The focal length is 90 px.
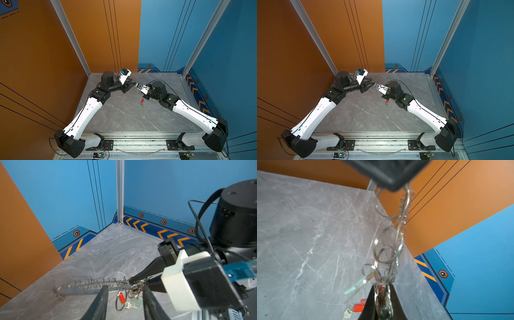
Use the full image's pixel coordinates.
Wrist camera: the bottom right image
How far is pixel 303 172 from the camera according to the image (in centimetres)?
47.3

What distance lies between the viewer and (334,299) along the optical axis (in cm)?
29.3

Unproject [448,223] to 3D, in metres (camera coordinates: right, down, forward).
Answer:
(0.317, -0.062, 0.430)

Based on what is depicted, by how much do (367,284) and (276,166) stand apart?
64.4cm

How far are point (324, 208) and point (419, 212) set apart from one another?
505mm

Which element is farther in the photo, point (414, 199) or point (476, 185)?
point (414, 199)

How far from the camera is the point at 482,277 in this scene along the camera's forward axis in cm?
37.9

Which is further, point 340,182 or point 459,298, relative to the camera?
point 340,182

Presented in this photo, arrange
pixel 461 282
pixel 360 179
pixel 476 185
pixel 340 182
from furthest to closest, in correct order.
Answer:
pixel 360 179
pixel 340 182
pixel 461 282
pixel 476 185

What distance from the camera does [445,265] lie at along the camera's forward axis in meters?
0.469

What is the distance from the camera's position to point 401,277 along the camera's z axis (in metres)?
0.469

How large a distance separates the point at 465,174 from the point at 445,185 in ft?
0.233

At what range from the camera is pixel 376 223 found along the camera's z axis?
0.583 m

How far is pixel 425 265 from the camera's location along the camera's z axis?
0.549 meters

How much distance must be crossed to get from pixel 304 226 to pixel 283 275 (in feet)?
0.563

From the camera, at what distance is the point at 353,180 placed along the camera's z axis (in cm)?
64.1

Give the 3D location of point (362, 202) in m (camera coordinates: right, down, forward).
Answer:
(-0.138, -0.218, 0.613)
